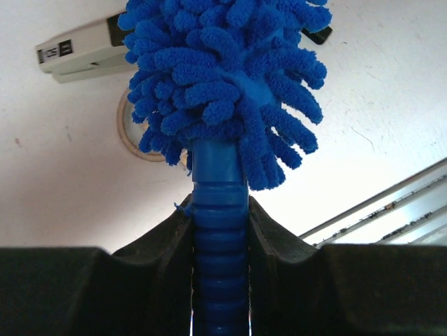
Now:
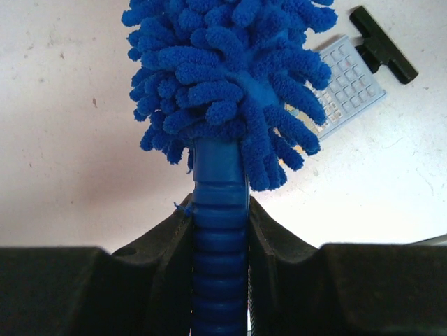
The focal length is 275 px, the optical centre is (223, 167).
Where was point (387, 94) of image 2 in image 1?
hidden
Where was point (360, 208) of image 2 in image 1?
[303, 180]
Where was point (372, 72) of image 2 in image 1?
hidden
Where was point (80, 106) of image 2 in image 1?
[5, 149]
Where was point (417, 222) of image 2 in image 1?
[363, 180]
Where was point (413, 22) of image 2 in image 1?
out of view
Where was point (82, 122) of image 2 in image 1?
[12, 164]
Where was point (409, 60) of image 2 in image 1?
hidden
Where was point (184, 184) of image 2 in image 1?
[125, 200]
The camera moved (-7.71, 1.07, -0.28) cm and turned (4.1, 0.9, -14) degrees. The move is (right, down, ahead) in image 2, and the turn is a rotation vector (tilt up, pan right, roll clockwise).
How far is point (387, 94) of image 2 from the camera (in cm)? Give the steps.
In image 1: hidden, so can't triangulate
Depth by eye ~ 30.5 cm
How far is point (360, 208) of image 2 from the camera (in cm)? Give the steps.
In image 1: (303, 180)
Lens distortion: small
With the camera's turn undone = (303, 180) rotated by (-4.1, -0.9, 14) degrees = (291, 218)
Parallax in x = 291 - 360 = -69 px
Pixels from centre = 291 - 223 = 68 px
Depth = (focal length * move right - pixels from centre * move ahead) / parallax = (275 * (-7.71) - 68 * (-0.28)) / (-69) = (-2120.25 - (-19.04)) / (-69) = -2101.21 / (-69) = 30.5 cm
